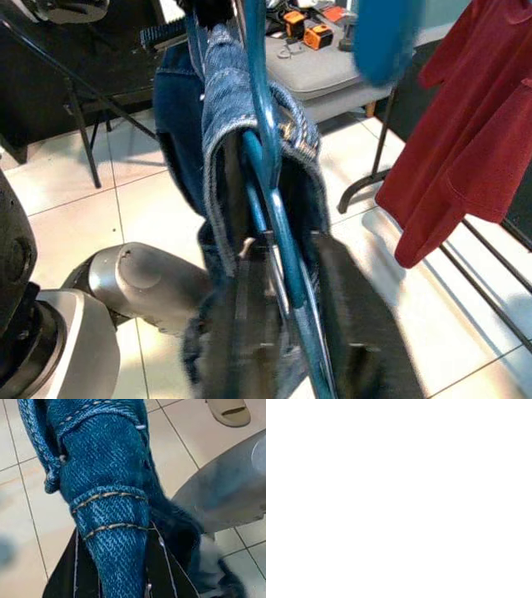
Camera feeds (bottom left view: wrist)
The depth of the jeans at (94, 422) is 3.3 inches.
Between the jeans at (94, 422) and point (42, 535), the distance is 36.9 inches.
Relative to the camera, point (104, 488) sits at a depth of 3.0 inches.
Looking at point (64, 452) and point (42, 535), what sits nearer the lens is point (64, 452).
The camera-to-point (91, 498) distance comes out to 3.0 inches.
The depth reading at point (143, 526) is 3.1 inches.
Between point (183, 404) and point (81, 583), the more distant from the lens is point (183, 404).
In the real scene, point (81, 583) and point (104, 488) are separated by 0.9 inches, point to point.
